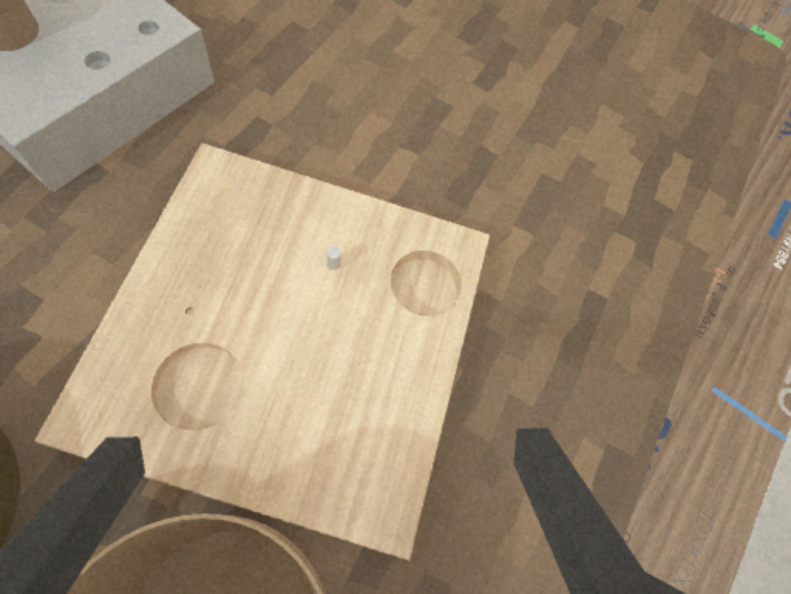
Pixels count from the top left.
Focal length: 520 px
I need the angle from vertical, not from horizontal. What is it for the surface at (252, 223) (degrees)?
90°
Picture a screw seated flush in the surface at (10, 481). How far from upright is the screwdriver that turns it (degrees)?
90°
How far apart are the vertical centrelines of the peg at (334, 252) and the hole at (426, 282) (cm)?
5.1 centimetres
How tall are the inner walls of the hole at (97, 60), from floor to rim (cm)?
0.6 centimetres
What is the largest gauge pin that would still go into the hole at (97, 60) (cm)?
1.3 centimetres
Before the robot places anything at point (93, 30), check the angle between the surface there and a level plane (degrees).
0°
